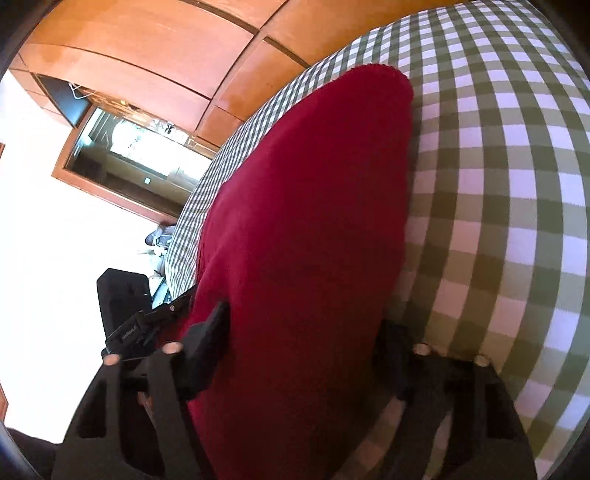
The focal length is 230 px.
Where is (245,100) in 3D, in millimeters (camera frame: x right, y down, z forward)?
(-156, -458, 602)

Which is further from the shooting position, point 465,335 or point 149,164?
point 149,164

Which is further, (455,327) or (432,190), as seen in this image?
(432,190)

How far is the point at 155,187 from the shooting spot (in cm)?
317.2

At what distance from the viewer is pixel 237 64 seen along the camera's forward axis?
0.445 m

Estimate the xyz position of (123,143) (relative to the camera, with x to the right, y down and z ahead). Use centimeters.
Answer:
(-282.7, -167.6, 267.3)

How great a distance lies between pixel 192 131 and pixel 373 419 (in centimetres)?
121.6

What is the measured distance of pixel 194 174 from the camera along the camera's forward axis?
3206 mm

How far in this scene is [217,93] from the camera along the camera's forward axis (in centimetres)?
59.7

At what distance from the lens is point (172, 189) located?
326.4 cm

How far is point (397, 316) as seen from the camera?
99mm

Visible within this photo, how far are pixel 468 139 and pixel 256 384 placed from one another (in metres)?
0.170

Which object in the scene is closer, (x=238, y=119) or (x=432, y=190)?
(x=432, y=190)

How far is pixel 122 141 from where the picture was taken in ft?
8.709

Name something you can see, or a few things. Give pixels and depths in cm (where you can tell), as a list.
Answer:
- doorway (140, 148): 283.2 cm
- garment (306, 229)

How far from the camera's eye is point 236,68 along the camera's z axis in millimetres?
459

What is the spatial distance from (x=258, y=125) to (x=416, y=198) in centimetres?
43.4

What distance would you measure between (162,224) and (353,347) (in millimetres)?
2404
